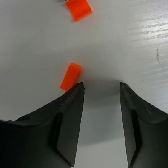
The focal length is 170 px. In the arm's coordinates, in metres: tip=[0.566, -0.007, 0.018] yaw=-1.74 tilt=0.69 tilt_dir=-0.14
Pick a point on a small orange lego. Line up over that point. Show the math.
Small orange lego: pixel (71, 76)
Going straight down, the gripper lands at: (101, 86)
Error right in the picture ≈ -0.026 m
Error up in the picture ≈ 0.010 m
Picture right, in the arm's axes = (cos(yaw), sin(yaw)) = (cos(-1.74), sin(-1.74)) = (-0.168, -0.986)
Picture up, in the arm's axes = (-sin(yaw), cos(yaw)) = (0.986, -0.168)
Move = error right * picture right + error up * picture up = -0.026 * (-0.168, -0.986) + 0.010 * (0.986, -0.168) = (0.014, 0.024) m
Target = tip + move = (0.566, -0.007) + (0.014, 0.024) = (0.580, 0.017) m
Length of the move = sqrt(0.014^2 + 0.024^2) = 0.028 m
Already lined up (within 0.02 m)? 0.028 >= 0.02, so no
